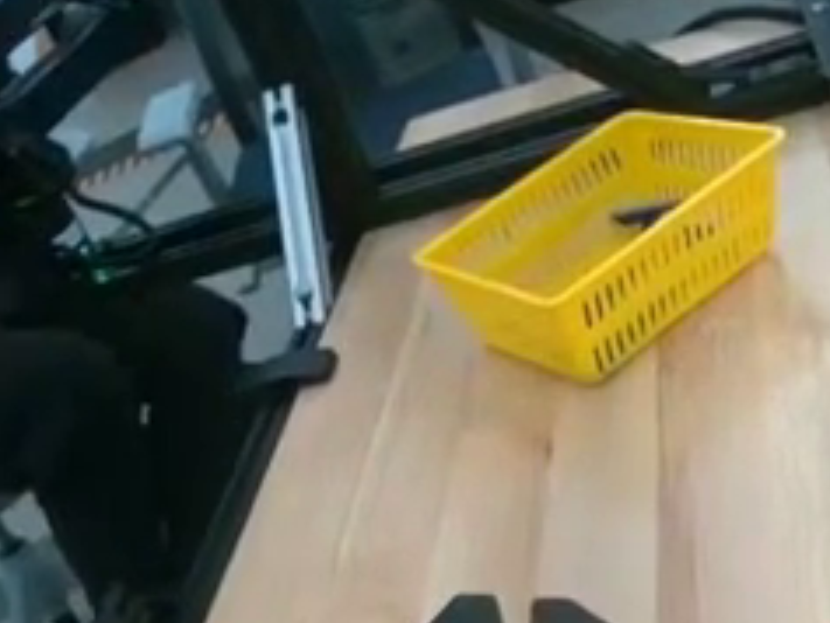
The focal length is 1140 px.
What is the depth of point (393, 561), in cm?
47.0
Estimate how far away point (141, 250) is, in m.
0.82
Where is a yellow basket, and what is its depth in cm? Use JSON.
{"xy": [558, 313], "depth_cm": 47.8}
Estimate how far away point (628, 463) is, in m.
0.46
